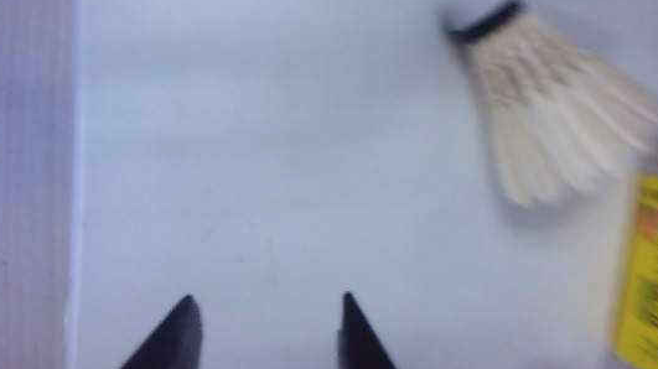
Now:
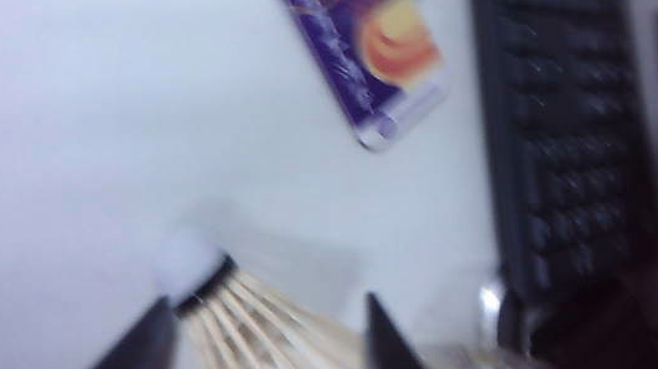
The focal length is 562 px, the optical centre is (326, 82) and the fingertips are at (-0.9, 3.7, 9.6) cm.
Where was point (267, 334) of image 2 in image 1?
[549, 72]
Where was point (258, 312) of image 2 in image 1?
[542, 51]
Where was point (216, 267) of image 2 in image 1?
[505, 4]
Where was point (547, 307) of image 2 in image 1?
out of view
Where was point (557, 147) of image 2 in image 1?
out of view
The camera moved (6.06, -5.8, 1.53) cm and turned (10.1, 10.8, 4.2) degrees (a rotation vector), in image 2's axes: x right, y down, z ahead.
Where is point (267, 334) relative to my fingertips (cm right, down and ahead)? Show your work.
Match in image 1: (549, 72)
Lens distortion: small
Corrected for the turn = (549, 72) rotated by (-10.1, -10.8, -4.2) degrees = (437, 158)
Shift in y = 158 - 334 = -176 px
Pixels from centre = 158 - 82 = 76 px
Depth = (focal length · move down - pixels from centre · move ahead) / shift = (562 · (-5.8) - 76 · 1.53) / (-176) = (-3259.6 - 116.28) / (-176) = -3375.88 / (-176) = 19.2 cm
Right of the camera = (x - centre x) · depth / focal length = (267 - 326) · 19.2 / 562 = -2.0 cm
Down from the camera = (y - centre y) · depth / focal length = (334 - 82) · 19.2 / 562 = 8.6 cm
Offset = (right, down, depth) - fingertips = (-2.0, 8.6, 19.2) - (-0.9, 3.7, 9.6) = (-1.1, 4.9, 9.6) cm
If I closed now, would that point be between the fingertips? no
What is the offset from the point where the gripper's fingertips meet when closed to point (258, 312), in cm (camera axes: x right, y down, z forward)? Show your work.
Match in image 1: (542, 51)
Lens distortion: small
Corrected for the turn = (542, 51) rotated by (-10.1, -10.8, -4.2) degrees = (429, 138)
Shift in y = 138 - 312 = -174 px
Pixels from centre = 138 - 82 = 56 px
Depth = (focal length · move down - pixels from centre · move ahead) / shift = (562 · (-5.8) - 56 · 1.53) / (-174) = (-3259.6 - 85.68) / (-174) = -3345.28 / (-174) = 19.2 cm
Right of the camera = (x - centre x) · depth / focal length = (258 - 326) · 19.2 / 562 = -2.3 cm
Down from the camera = (y - centre y) · depth / focal length = (312 - 82) · 19.2 / 562 = 7.9 cm
Offset = (right, down, depth) - fingertips = (-2.3, 7.9, 19.2) - (-0.9, 3.7, 9.6) = (-1.4, 4.2, 9.6) cm
If I closed now, would that point be between the fingertips? no
